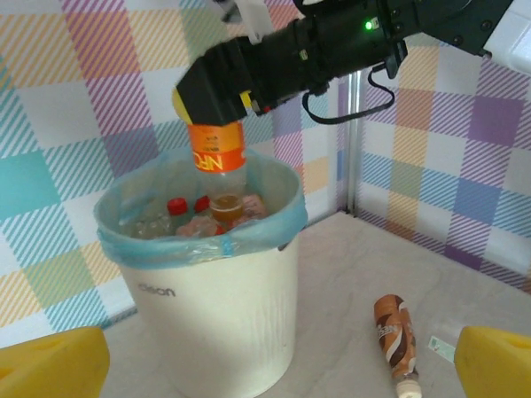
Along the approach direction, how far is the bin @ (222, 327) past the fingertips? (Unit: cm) 25.3
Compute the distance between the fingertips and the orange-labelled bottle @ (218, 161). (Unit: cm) 28.2
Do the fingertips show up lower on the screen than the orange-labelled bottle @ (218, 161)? yes
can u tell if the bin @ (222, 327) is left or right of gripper left
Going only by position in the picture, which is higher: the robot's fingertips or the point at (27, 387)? the robot's fingertips
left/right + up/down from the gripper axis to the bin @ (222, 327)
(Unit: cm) left by 6.8, down by 23.9
